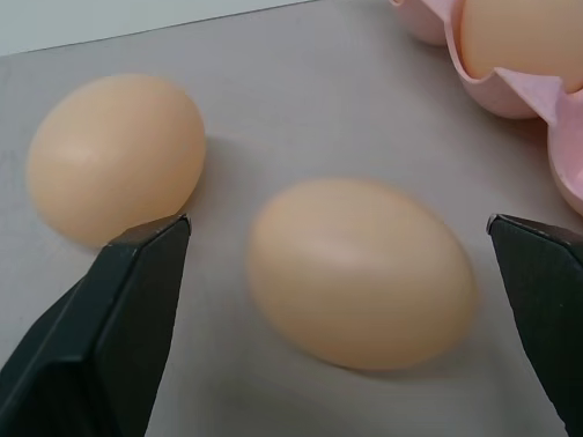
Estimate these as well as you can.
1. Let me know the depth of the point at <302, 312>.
From the viewpoint of this photo, the point at <302, 312> is 91 millimetres away.
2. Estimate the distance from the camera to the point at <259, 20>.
The z-distance from the camera to the point at <259, 20> is 184 millimetres.
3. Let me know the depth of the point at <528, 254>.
The point at <528, 254> lies at roughly 87 millimetres from the camera.
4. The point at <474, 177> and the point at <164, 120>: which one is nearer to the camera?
The nearer to the camera, of the point at <474, 177> and the point at <164, 120>, is the point at <164, 120>.
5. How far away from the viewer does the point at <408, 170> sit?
In camera coordinates, the point at <408, 170> has a depth of 137 millimetres.
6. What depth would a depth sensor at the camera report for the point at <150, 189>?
Seen from the camera, the point at <150, 189> lies at a depth of 109 millimetres.
